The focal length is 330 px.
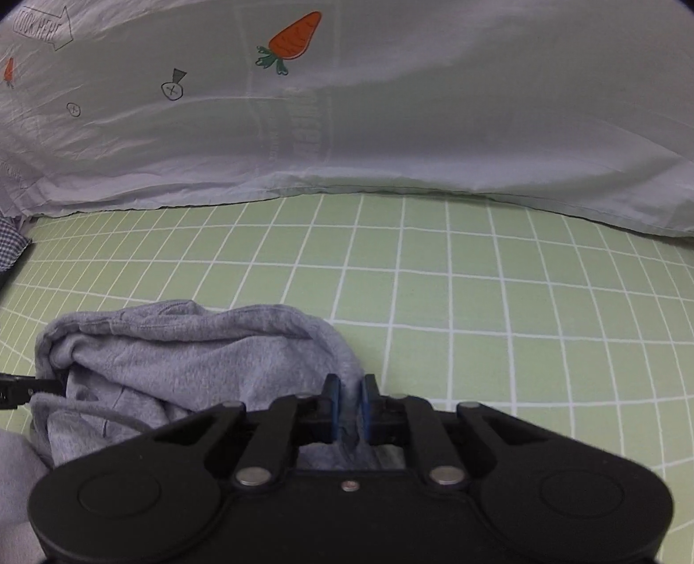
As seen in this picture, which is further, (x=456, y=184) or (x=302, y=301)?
(x=456, y=184)

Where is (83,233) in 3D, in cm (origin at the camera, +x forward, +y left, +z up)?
(35.5, 37.2, 7.5)

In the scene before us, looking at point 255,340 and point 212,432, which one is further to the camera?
point 255,340

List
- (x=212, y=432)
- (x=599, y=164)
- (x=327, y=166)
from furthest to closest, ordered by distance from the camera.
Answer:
(x=327, y=166), (x=599, y=164), (x=212, y=432)

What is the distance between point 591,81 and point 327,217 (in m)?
0.252

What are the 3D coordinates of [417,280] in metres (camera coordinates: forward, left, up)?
(0.222, -0.048, 0.001)

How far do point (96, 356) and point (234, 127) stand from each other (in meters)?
0.240

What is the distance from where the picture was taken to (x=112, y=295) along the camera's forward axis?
10.09 inches

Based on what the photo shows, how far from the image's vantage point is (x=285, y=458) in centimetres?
6.0

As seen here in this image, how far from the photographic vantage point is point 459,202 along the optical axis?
0.274m

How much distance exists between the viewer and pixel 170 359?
0.542ft

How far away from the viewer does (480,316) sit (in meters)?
0.196

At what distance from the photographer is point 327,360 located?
0.503ft

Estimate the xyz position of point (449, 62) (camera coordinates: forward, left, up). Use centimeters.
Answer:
(19.7, -7.4, 16.3)

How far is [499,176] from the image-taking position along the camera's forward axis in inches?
9.90

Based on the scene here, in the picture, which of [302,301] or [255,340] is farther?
[302,301]

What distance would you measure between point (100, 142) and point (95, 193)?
88mm

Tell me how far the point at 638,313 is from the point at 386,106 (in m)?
0.256

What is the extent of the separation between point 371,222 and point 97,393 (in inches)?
9.55

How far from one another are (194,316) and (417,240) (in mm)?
166

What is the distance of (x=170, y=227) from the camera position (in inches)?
12.27

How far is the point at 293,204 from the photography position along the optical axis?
0.986 ft

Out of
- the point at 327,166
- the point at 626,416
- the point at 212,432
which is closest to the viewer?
the point at 212,432
